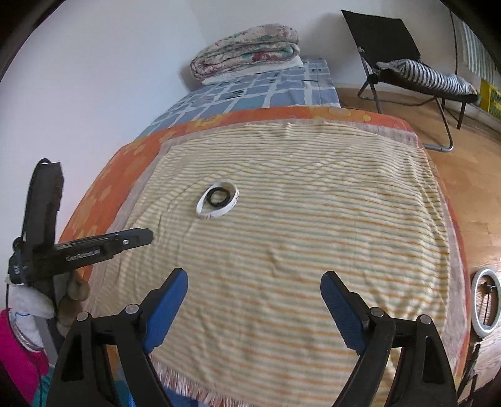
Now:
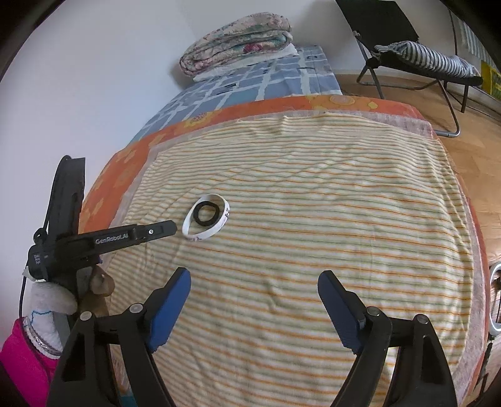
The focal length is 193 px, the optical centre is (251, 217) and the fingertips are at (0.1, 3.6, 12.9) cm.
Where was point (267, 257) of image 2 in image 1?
[270, 232]
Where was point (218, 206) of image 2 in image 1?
[229, 192]
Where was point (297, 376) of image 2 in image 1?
[294, 332]
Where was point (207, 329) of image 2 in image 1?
[215, 291]
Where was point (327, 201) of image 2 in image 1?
[320, 191]
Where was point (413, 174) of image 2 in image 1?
[395, 175]
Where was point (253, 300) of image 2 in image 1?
[258, 266]
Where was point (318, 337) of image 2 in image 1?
[313, 297]
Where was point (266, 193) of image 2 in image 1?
[270, 183]
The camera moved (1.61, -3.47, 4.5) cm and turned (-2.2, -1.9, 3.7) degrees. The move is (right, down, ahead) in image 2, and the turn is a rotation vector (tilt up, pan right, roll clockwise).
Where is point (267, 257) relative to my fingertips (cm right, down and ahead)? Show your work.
In image 1: (270, 232)
Lens distortion: small
With the camera's turn undone = (270, 232) rotated by (2.2, 1.9, -3.7) degrees = (277, 223)
Parallax in y = 223 − 257 = -34 px
Pixels from centre = 223 − 217 = 6 px
Depth = (focal length × move down − pixels from centre × move ahead) / parallax = (193 × (-3.47) − 6 × 4.5) / (-34) = (-669.71 − 27) / (-34) = -696.71 / (-34) = 20.5 cm
Right of the camera = (x − centre x) × depth / focal length = (267 − 251) × 20.5 / 193 = 1.7 cm
Down from the camera = (y − centre y) × depth / focal length = (257 − 217) × 20.5 / 193 = 4.2 cm
From the fingertips = (right, down, depth) − fingertips = (1.7, 4.2, 20.5) − (0.1, 3.6, 12.9) = (1.6, 0.6, 7.6) cm
Would closing now pinch that exact spot? no
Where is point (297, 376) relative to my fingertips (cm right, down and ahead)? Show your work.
In image 1: (294, 332)
Lens distortion: too large to triangulate
Depth by eye ≈ 12.7 cm
Right of the camera ≈ 4.1 cm
Down from the camera ≈ 14.4 cm
From the fingertips = (right, down, depth) − fingertips = (4.1, 14.4, 12.7) − (0.1, 3.6, 12.9) = (4.0, 10.8, -0.2) cm
Would closing now pinch that exact spot? no
